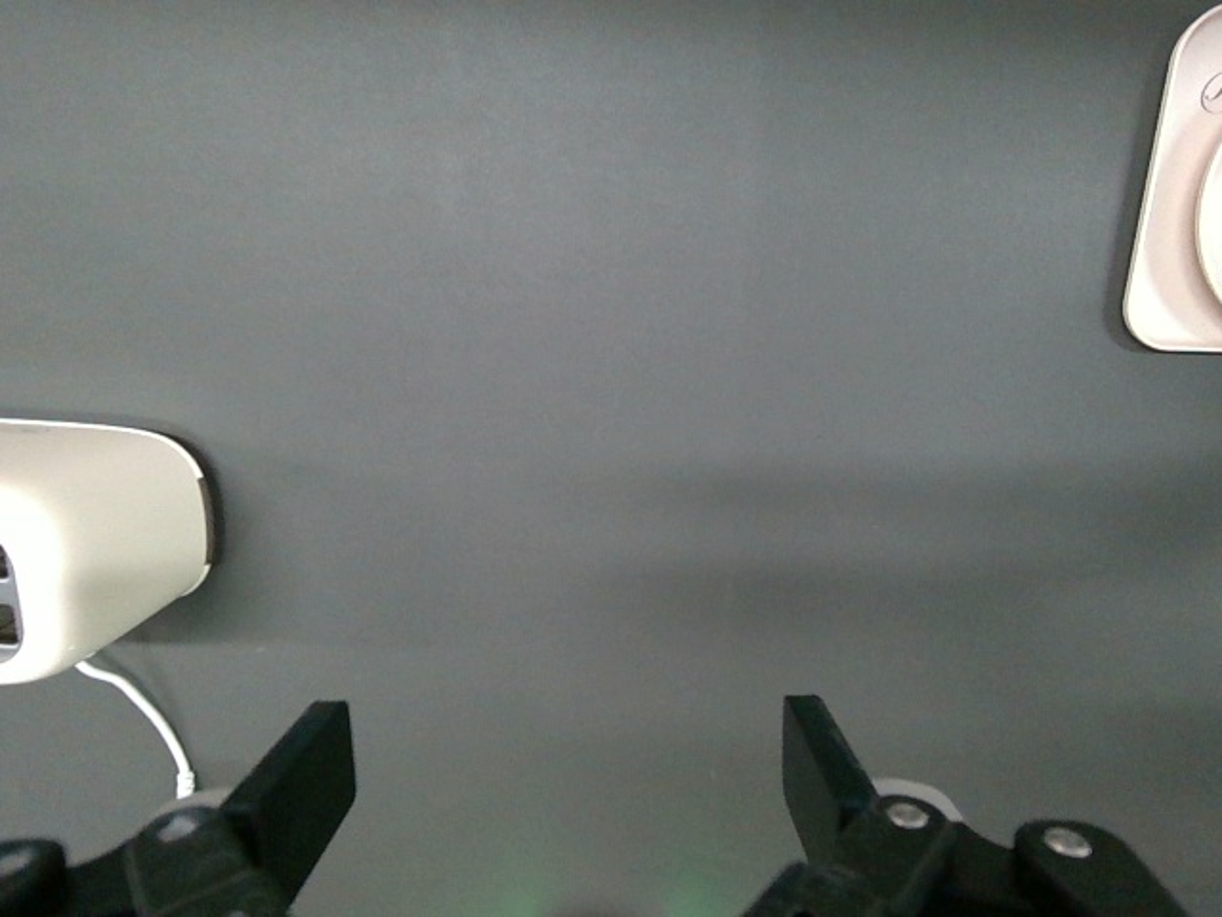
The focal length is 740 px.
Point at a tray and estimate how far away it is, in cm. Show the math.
Location: (1167, 287)
Edge pixels: (1172, 50), (1172, 350)
Size in pixels = 350 - 50 = 300 px
Physical size: about 19.8 cm
Distance from the camera = focal length * physical size / size in pixels = 740 * 19.8 / 300 = 48.8 cm
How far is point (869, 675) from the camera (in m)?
0.599
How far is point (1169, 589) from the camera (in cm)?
57.5
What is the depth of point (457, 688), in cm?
61.2
